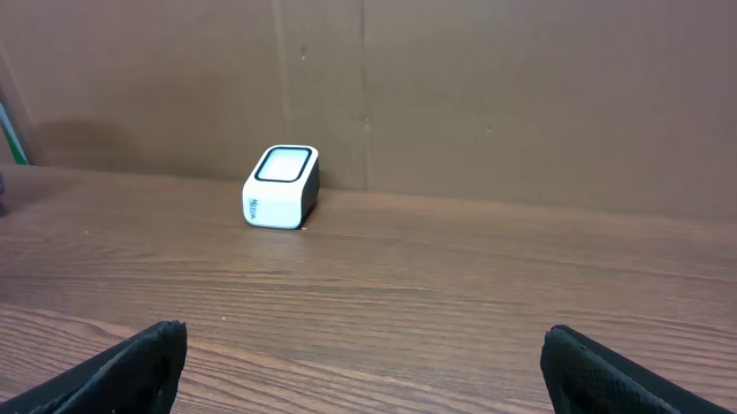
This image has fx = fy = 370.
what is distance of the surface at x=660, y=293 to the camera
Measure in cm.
Approx. 39.1 cm.
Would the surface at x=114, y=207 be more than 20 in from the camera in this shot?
Yes.
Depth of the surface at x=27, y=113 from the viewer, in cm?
Approx. 80.2 cm.
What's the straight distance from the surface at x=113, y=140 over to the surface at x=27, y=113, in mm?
Approx. 220 mm.
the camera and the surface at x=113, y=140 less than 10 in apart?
No.
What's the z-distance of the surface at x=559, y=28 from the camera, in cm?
Approx. 49.0 cm.
